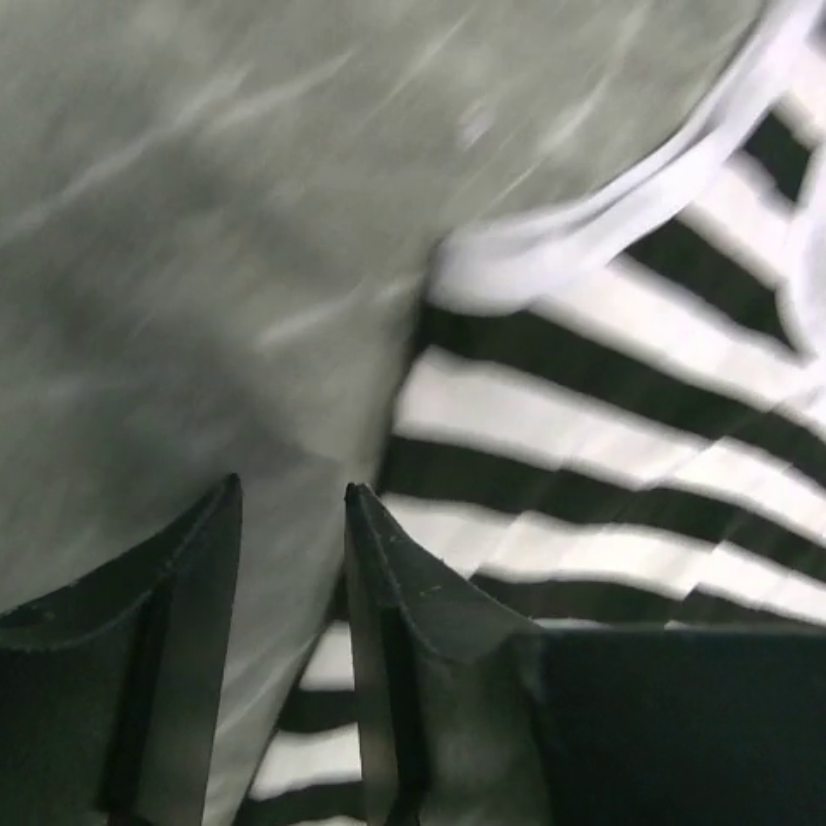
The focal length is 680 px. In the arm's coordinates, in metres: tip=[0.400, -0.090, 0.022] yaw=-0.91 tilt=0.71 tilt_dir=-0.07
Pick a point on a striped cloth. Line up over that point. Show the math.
Striped cloth: at (623, 448)
Spot straight below the gripper: (273, 481)
Offset right in the image ≈ 0.121 m
Offset up in the image ≈ -0.015 m (measured parallel to the ground, though from here the point appears above the landing spot)
Image right, in the arm's axes = (cos(yaw), sin(yaw)) = (cos(-0.91), sin(-0.91)) = (0.614, -0.790)
Image up, in the arm's axes = (-sin(yaw), cos(yaw)) = (0.790, 0.614)
Move = offset right × image right + offset up × image up = 0.121 × (0.614, -0.790) + (-0.015) × (0.790, 0.614) = (0.062, -0.105) m
Target = tip + move = (0.400, -0.090) + (0.062, -0.105) = (0.462, -0.195) m
Length of the move = √(0.062² + (-0.105)²) = 0.122 m
Lined up already (within 0.02 m)? 0.122 ≥ 0.02, so no
